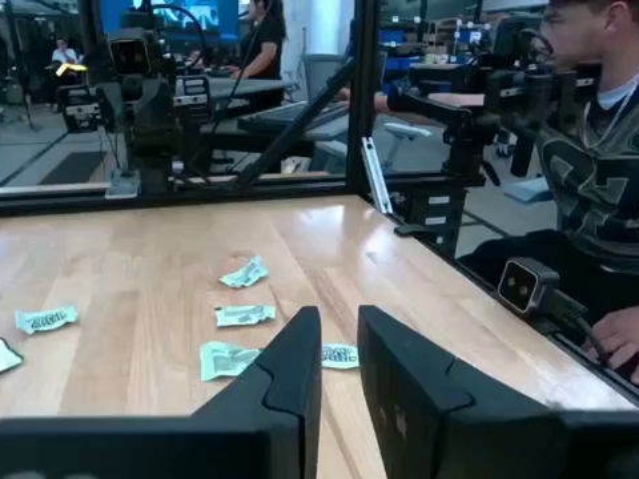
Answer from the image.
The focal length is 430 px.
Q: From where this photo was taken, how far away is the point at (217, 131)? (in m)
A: 1.095m
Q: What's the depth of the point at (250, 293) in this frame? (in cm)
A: 47.0cm
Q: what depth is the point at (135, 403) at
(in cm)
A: 31.2cm
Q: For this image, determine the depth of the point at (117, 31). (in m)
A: 0.514m
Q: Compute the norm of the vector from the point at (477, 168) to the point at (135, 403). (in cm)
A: 78.3cm
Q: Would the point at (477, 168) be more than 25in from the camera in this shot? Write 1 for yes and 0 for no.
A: 1
